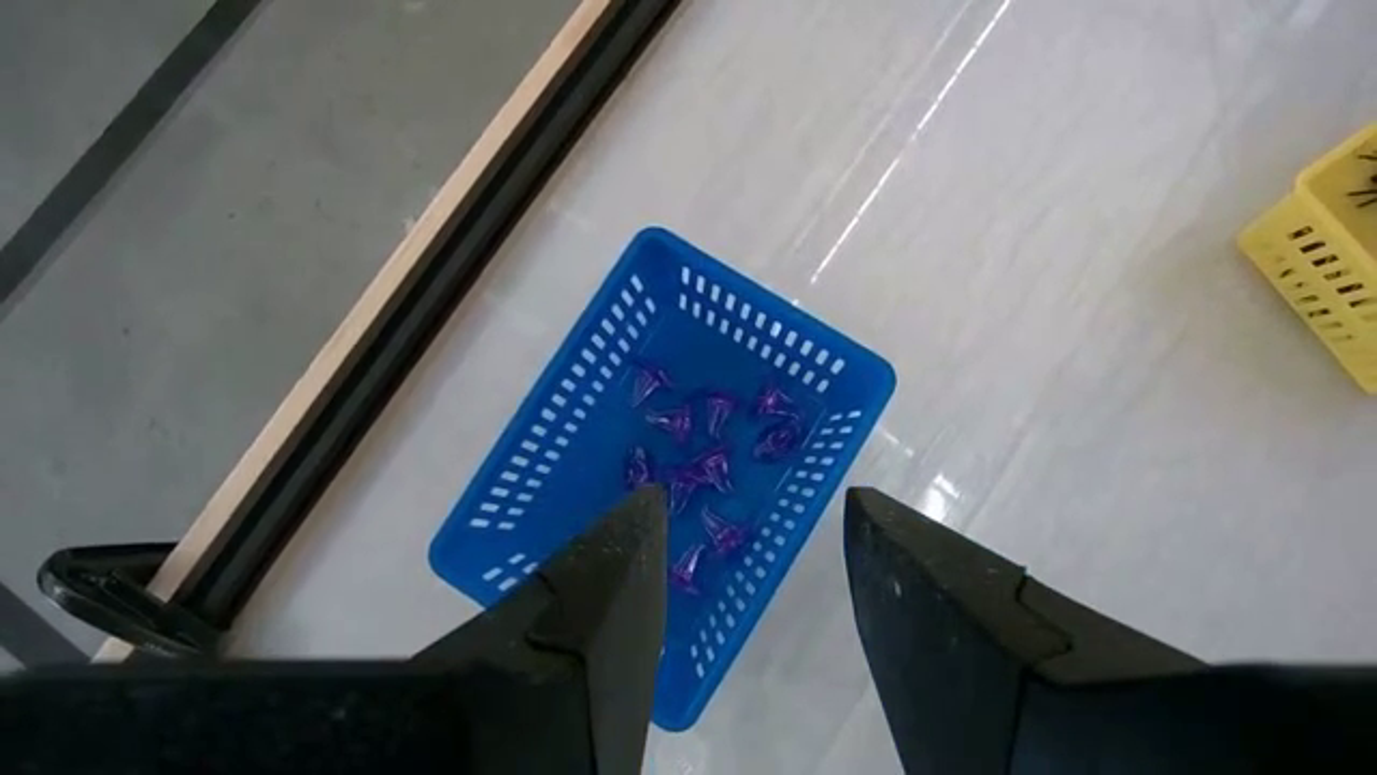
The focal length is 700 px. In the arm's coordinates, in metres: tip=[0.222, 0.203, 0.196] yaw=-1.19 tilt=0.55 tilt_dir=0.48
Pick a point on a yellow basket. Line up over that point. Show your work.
Yellow basket: at (1307, 244)
Going straight down, the gripper lands at: (748, 529)
Error right in the image ≈ 0.224 m
Error up in the image ≈ 0.110 m
Image right, in the arm's axes = (cos(yaw), sin(yaw)) = (cos(-1.19), sin(-1.19)) = (0.372, -0.928)
Image up, in the arm's axes = (-sin(yaw), cos(yaw)) = (0.928, 0.372)
Move = error right * image right + error up * image up = 0.224 * (0.372, -0.928) + 0.110 * (0.928, 0.372) = (0.185, -0.167) m
Goal = tip + move = (0.222, 0.203) + (0.185, -0.167) = (0.407, 0.036) m
Distance to move = sqrt(0.185^2 + (-0.167)^2) = 0.249 m
Lined up before the move (within 0.02 m)? 0.249 >= 0.02, so no
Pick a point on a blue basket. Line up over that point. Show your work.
Blue basket: at (676, 313)
Going straight down, the gripper lands at: (748, 529)
Error right in the image ≈ -0.030 m
Error up in the image ≈ 0.095 m
Image right, in the arm's axes = (cos(yaw), sin(yaw)) = (cos(-1.19), sin(-1.19)) = (0.372, -0.928)
Image up, in the arm's axes = (-sin(yaw), cos(yaw)) = (0.928, 0.372)
Move = error right * image right + error up * image up = -0.030 * (0.372, -0.928) + 0.095 * (0.928, 0.372) = (0.077, 0.063) m
Goal = tip + move = (0.222, 0.203) + (0.077, 0.063) = (0.299, 0.266) m
Distance to move = sqrt(0.077^2 + 0.063^2) = 0.099 m
Lined up before the move (within 0.02 m)? 0.099 >= 0.02, so no
